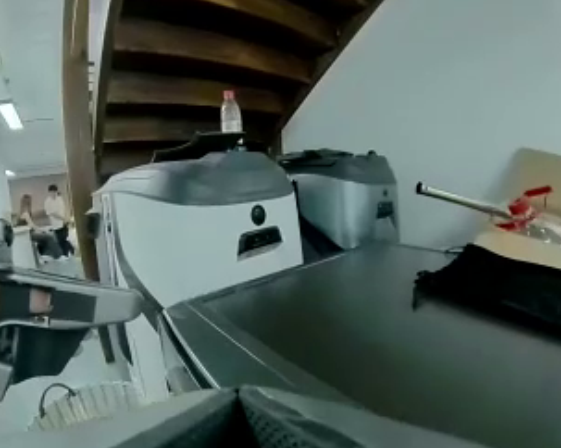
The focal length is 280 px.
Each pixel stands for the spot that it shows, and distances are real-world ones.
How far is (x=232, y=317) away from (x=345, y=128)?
5.109 feet

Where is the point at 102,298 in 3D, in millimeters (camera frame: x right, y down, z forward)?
(-123, 51, 166)

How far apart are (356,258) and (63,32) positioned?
1.88 meters

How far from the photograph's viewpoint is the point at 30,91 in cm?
258.0

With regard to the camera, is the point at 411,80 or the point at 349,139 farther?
the point at 349,139

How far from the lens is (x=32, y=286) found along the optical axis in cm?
12.9

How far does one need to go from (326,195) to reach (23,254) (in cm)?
410.8

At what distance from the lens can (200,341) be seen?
0.830ft

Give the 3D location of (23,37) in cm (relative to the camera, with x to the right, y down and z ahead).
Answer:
(-222.1, -175.9, 166.4)

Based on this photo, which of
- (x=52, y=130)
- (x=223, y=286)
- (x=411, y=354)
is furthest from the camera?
(x=52, y=130)

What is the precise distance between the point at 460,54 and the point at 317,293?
1.43 m

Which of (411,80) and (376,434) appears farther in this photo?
(411,80)

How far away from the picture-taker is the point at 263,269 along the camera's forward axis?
0.73 metres

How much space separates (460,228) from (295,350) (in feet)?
4.53

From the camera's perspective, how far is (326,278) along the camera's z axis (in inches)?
16.90

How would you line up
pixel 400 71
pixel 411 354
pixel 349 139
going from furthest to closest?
pixel 349 139
pixel 400 71
pixel 411 354

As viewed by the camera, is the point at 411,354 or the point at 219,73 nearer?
the point at 411,354

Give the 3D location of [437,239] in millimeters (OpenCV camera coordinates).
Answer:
(821, 71, 1383)

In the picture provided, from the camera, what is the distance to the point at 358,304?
0.33 meters

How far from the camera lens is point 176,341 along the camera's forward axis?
0.848ft

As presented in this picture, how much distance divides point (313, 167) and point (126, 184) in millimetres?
761

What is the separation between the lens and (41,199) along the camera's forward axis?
3312 mm

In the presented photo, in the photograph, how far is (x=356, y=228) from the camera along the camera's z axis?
3.716 feet
